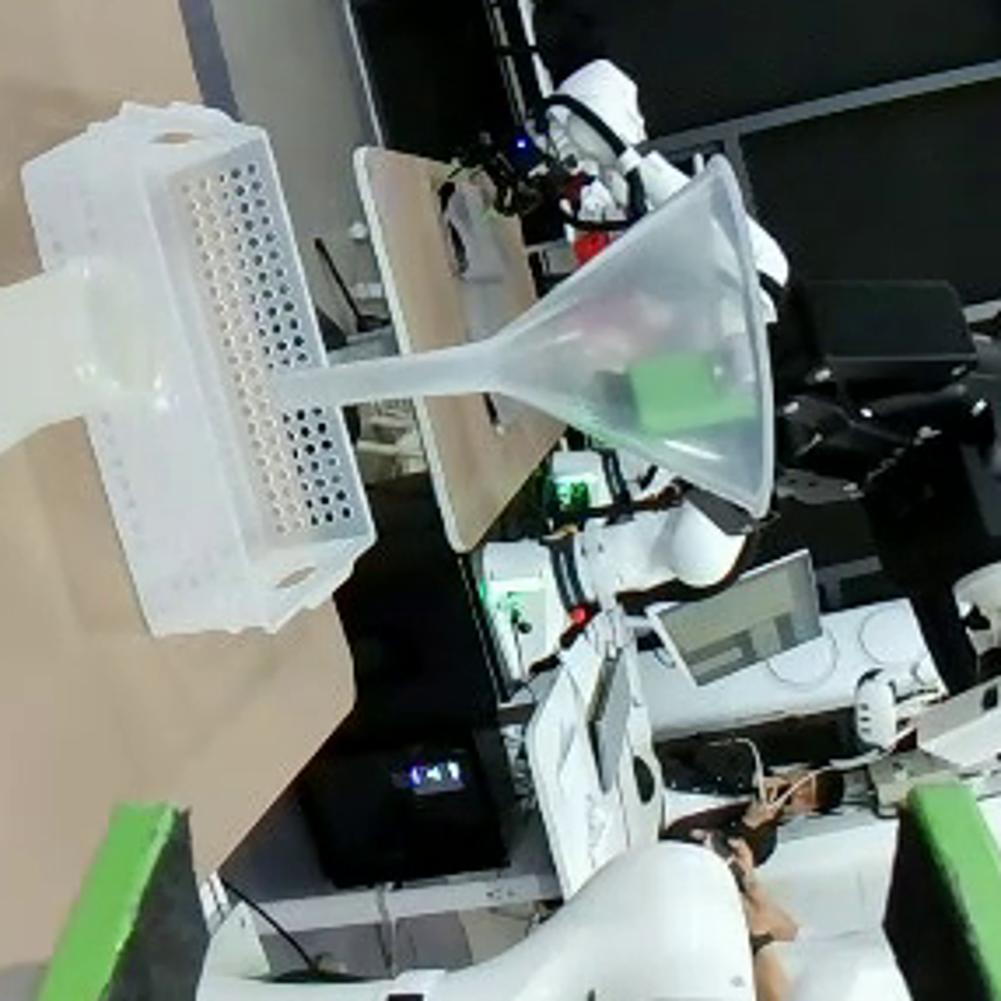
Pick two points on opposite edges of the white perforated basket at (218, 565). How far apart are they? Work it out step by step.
Physical size ≈ 28.8 cm
Edge pixels: (129, 106), (272, 629)
Apparent size = √((272 - 129)² + (629 - 106)²) = 542 px
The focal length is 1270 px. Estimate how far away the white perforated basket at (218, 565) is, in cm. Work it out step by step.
Distance from the camera = focal length × physical size / apparent size = 1270 × 28.8 / 542 = 67.5 cm
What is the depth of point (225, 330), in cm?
84.7
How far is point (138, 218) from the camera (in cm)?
62.7
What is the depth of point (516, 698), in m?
1.977
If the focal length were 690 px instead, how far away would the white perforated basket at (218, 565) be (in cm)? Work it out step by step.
Distance from the camera = focal length × physical size / apparent size = 690 × 28.8 / 542 = 36.7 cm
